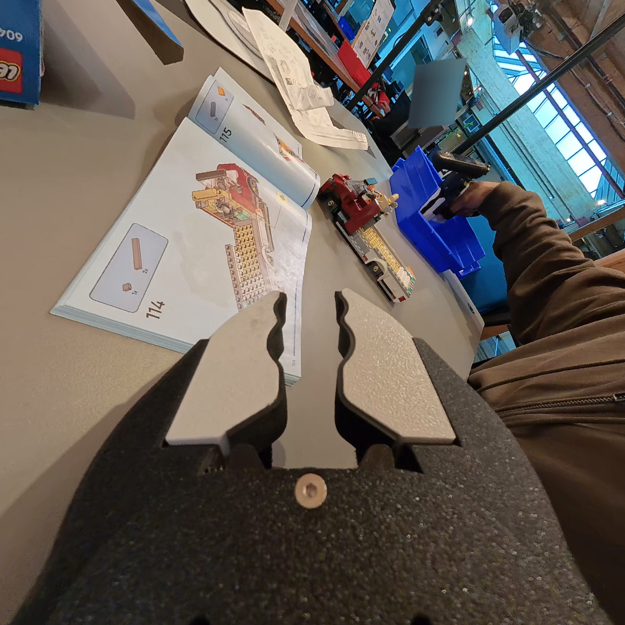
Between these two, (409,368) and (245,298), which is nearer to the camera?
(409,368)

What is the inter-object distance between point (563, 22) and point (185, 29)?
23.246 ft

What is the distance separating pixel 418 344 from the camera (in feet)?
0.300

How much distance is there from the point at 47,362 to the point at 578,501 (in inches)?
14.57

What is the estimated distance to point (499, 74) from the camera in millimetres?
4865

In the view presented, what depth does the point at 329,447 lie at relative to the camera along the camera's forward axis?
6.93 inches

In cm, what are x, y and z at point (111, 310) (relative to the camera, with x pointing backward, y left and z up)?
(-12.0, 9.2, 0.1)

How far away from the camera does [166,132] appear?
201 mm

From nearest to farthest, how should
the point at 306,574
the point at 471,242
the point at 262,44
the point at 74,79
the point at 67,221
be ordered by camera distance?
1. the point at 306,574
2. the point at 67,221
3. the point at 74,79
4. the point at 262,44
5. the point at 471,242

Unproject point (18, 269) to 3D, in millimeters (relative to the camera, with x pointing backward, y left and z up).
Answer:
(-106, 119, 17)

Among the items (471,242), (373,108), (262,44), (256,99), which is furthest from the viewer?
(373,108)

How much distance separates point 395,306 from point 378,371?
301 mm

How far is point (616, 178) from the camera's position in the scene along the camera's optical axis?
4.742 meters

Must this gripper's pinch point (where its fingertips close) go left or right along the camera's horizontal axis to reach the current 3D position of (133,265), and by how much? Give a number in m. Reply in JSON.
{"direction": "left", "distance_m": 0.092}

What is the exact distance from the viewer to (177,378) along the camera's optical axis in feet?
0.257

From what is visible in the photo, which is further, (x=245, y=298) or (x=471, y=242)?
(x=471, y=242)

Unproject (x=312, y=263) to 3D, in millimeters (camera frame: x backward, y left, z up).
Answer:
(-263, 0, 49)

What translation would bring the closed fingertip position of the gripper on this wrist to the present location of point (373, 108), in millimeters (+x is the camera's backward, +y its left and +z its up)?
(-2329, -573, 1914)

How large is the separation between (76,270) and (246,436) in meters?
0.118

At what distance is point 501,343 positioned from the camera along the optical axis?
349.5 centimetres

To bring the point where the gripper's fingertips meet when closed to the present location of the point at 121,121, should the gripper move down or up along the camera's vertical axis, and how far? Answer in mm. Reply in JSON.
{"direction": "up", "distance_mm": 119}

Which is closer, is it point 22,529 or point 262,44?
point 22,529

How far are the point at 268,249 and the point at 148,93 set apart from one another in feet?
0.504

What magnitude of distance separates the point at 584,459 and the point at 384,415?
304 millimetres

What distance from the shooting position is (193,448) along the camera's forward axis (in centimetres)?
6.1

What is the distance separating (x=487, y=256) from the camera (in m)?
1.021

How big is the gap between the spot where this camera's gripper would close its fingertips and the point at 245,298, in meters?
0.056
